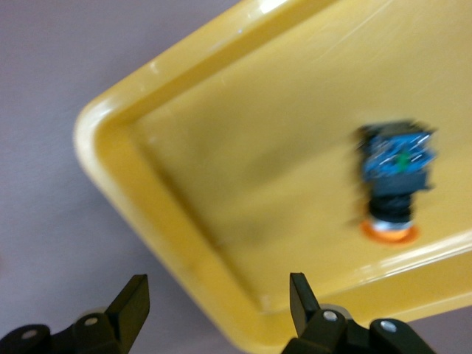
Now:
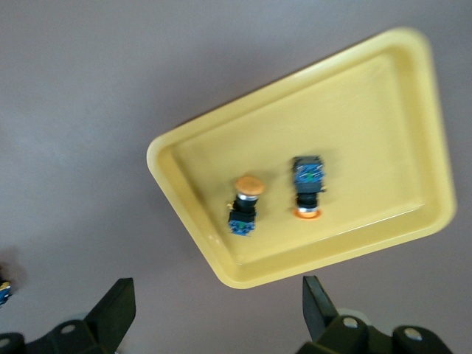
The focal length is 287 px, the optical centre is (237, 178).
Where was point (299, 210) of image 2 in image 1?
[375, 227]
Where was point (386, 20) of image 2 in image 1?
out of view
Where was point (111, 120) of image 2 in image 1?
[9, 82]
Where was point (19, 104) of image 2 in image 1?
out of view
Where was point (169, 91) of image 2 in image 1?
[106, 9]
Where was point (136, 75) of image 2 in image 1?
out of view
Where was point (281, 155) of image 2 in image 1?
[334, 124]
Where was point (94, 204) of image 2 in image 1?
[19, 233]
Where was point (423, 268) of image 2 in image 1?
out of view
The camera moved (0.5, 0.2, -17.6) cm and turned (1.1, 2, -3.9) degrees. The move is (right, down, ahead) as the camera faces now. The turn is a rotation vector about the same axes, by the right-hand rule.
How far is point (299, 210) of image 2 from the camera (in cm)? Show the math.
In image 1: (375, 227)
Lens distortion: small
Corrected for the turn = (375, 227) rotated by (-1.1, -2, 3.9) degrees = (360, 241)
Shift in x = 360 - 299 = 61 px
Pixels from centre = 360 - 237 = 123 px
Depth = (focal length × move right - pixels from centre × move ahead) / shift = (287 × 0.5 - 123 × (-17.6)) / 61 = (143.5 - (-2164.8)) / 61 = 2308.3 / 61 = 37.8 cm
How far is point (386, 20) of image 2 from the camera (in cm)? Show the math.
In image 1: out of view, so can't triangulate
Depth by eye ≈ 29.4 cm
